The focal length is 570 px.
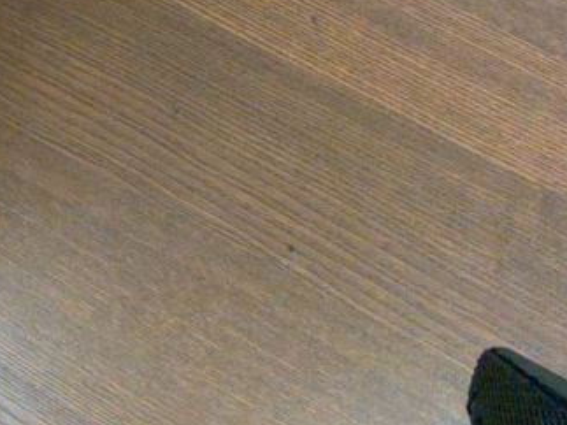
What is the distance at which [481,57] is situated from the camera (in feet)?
1.052

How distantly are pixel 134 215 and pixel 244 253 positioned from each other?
6.7cm

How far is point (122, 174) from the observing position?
0.321 meters

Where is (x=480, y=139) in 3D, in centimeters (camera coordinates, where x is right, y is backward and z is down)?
(10.4, -32.1, -4.0)

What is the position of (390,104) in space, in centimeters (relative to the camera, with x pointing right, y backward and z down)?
(5.8, -32.1, -6.0)

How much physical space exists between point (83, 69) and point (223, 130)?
9.2 cm

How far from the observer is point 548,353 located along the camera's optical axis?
1.050ft

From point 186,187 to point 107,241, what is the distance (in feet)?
0.183

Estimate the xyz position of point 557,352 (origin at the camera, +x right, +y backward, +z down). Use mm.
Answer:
(140, -320, 72)

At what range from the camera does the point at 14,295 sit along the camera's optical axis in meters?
0.321

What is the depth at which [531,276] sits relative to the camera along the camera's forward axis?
0.320 metres

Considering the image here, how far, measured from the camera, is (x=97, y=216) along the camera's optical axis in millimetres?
321

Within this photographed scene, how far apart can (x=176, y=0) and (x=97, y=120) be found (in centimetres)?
8.4

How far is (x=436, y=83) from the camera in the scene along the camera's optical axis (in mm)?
321

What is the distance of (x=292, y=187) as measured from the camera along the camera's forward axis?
321mm

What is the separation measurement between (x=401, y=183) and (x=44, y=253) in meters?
0.207

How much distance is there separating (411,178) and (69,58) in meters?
0.209

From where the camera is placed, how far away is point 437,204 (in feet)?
1.052
